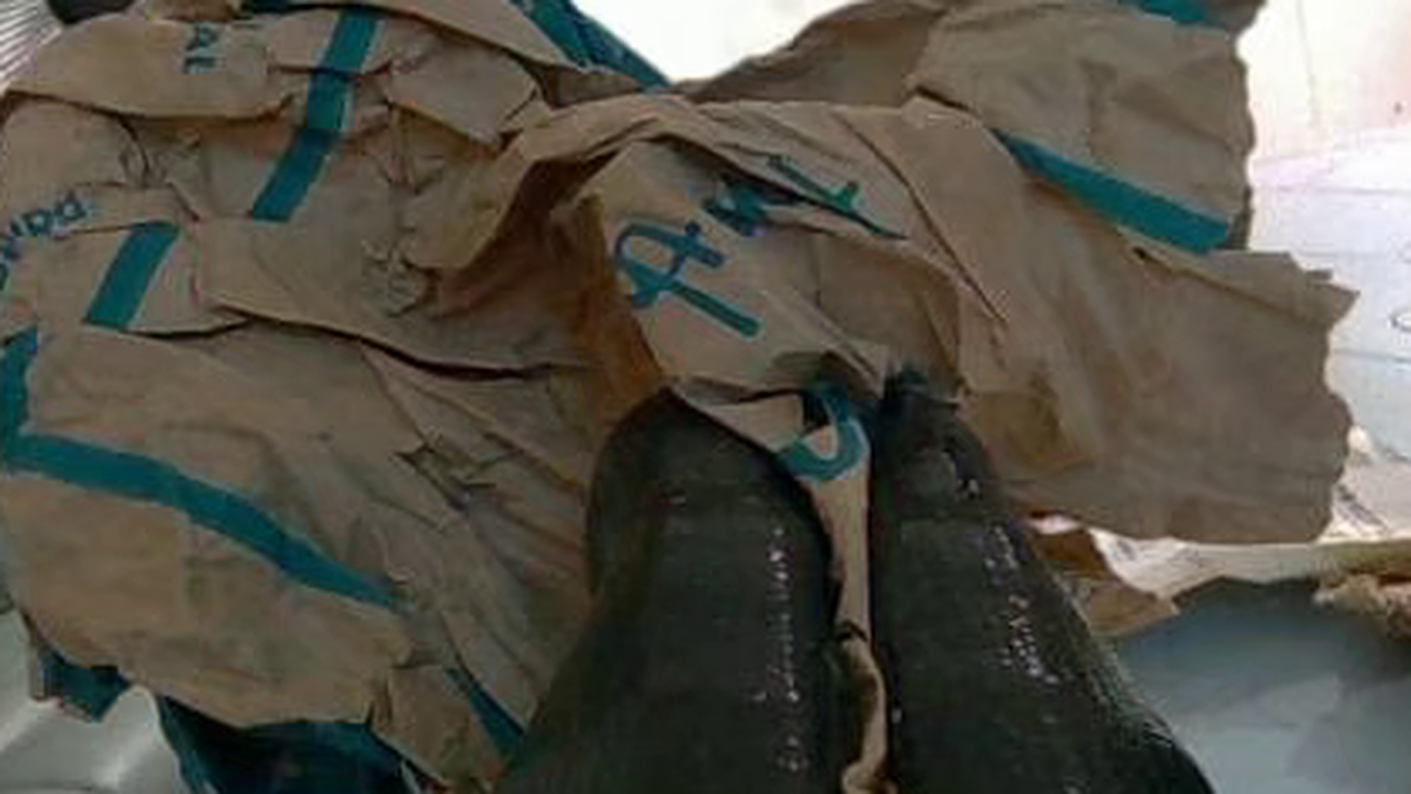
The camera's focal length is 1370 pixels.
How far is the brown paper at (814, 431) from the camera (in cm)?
12.3
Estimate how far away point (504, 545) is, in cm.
11.5
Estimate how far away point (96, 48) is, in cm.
13.4
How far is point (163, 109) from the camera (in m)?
0.131
